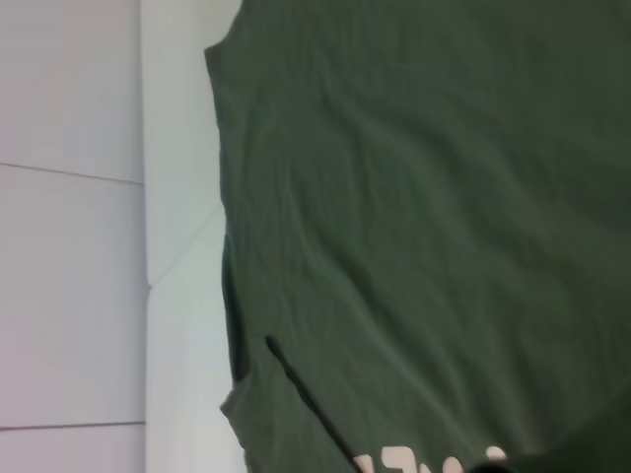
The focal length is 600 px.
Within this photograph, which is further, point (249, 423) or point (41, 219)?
point (41, 219)

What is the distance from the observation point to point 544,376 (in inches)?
10.51

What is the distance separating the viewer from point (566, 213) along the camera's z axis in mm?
267

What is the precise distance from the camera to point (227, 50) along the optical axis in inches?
25.95

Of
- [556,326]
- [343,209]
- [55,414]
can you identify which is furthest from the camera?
[55,414]

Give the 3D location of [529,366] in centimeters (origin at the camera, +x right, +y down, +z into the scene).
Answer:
(9.5, 5.8, 27.4)

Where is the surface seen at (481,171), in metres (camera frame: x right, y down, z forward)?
(0.084, -0.035, 0.313)

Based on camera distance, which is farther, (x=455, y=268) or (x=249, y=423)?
(x=249, y=423)

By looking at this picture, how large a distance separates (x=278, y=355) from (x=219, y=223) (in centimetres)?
22.3

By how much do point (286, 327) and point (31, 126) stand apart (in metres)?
0.692

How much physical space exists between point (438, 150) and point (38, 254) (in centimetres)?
75.6

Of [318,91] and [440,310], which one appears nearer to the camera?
[440,310]

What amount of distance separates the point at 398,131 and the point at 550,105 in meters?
0.115

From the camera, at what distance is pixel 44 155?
0.964 m

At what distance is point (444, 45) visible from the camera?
34.9cm

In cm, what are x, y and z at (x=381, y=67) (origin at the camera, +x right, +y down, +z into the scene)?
(4.0, -11.5, 40.3)

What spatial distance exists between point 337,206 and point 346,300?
70 mm

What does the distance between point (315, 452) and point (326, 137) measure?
0.234 m

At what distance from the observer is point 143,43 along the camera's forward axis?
109.8 cm

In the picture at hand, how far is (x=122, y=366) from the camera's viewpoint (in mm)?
919

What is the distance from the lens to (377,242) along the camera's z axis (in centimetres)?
39.0

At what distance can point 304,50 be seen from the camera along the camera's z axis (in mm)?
504

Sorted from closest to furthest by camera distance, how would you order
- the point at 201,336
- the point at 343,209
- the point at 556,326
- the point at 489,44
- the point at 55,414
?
the point at 556,326
the point at 489,44
the point at 343,209
the point at 201,336
the point at 55,414
